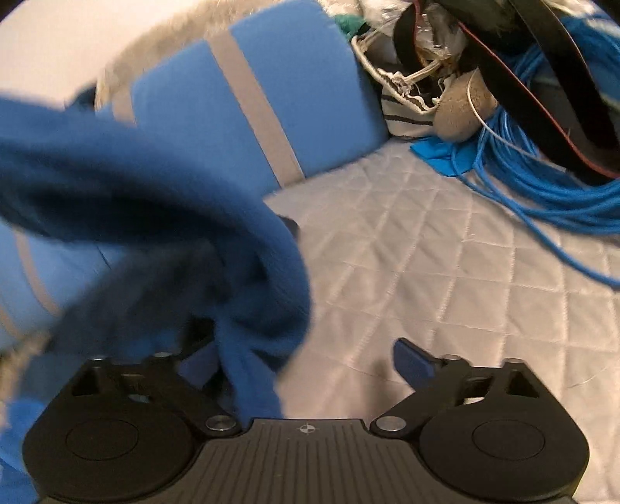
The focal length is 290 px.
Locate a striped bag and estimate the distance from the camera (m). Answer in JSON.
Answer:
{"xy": [407, 113], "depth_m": 0.378}

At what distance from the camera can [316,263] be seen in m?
0.27

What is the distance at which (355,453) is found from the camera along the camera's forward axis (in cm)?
5.0

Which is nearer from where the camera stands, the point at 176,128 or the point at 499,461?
the point at 499,461

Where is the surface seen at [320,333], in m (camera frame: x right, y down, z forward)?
(0.009, 0.044, 0.210)

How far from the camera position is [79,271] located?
1.302ft

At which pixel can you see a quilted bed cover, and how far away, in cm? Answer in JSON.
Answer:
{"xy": [446, 271], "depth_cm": 20.7}

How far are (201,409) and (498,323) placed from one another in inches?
6.88

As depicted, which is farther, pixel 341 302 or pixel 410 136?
pixel 410 136

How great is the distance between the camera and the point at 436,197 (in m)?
0.28

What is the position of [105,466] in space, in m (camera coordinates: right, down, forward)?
(-0.039, 0.037, 0.037)

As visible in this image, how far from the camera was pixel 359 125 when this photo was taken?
0.40 m

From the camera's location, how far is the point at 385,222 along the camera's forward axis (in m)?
0.28

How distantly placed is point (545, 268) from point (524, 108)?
173 millimetres

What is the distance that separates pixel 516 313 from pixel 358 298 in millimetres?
119

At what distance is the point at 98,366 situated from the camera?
7.0cm

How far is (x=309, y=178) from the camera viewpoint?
0.42 m

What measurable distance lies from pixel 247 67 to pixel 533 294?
0.43 m

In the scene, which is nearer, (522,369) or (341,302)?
(522,369)
